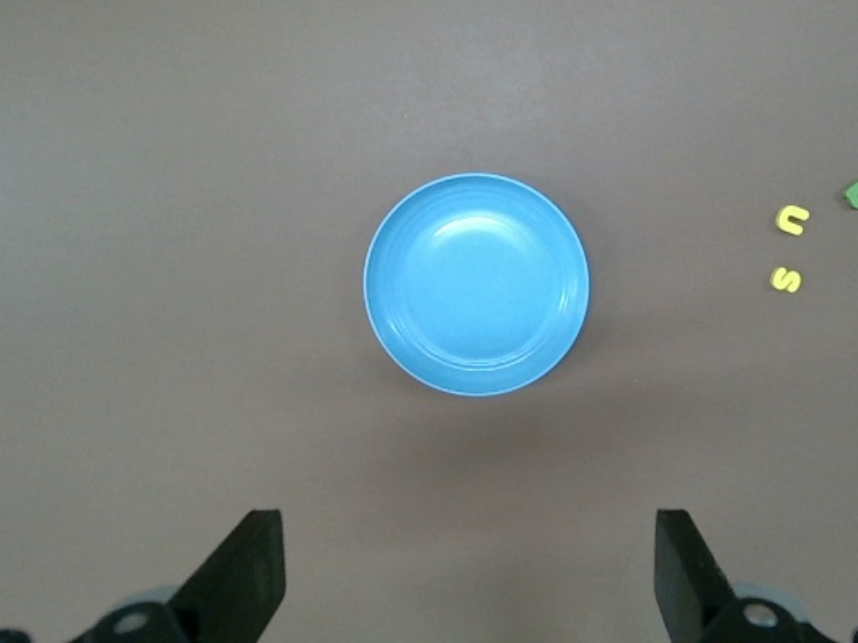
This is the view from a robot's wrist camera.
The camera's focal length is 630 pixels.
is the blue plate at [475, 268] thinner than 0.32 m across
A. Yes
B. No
A. Yes
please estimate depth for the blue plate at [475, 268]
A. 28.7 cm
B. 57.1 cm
B. 57.1 cm
